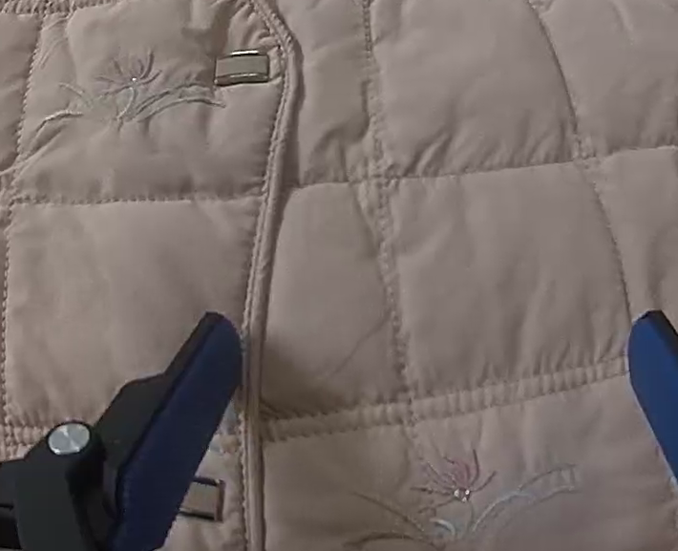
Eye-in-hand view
> which one is more distant the point at <517, 33> or the point at <276, 324>
the point at <517, 33>
> which one is more distant the point at <505, 392> or the point at <587, 115>
the point at <587, 115>
> How far is the point at <396, 242> from where the picture was taken? A rough figure will do. Spell it out.
one hundred twenty-six millimetres
> How far would I have to move to get from the point at <276, 324> to the point at <124, 75> in a straight line? A rough figure will do. Spell it out.
seventy-three millimetres
> Is the point at <124, 75> less than 200 millimetres away from where the picture was taken?
yes
> I'd like the distance from the camera to the point at <147, 217>. A rough figure will do. Spell it out.
one hundred twenty-five millimetres
